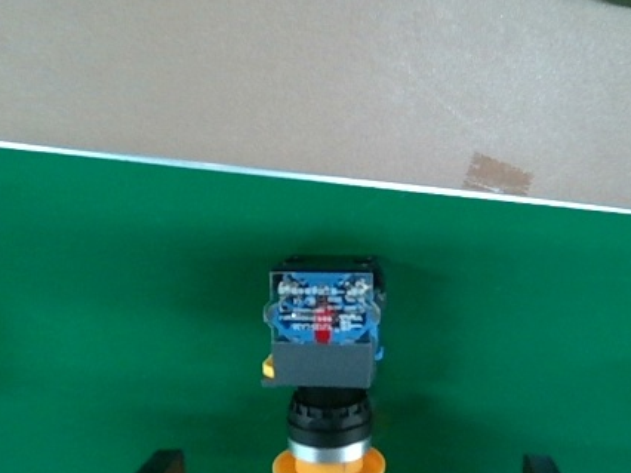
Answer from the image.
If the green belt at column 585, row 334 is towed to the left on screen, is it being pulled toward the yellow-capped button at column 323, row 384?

Yes

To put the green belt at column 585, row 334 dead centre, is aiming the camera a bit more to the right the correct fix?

Yes

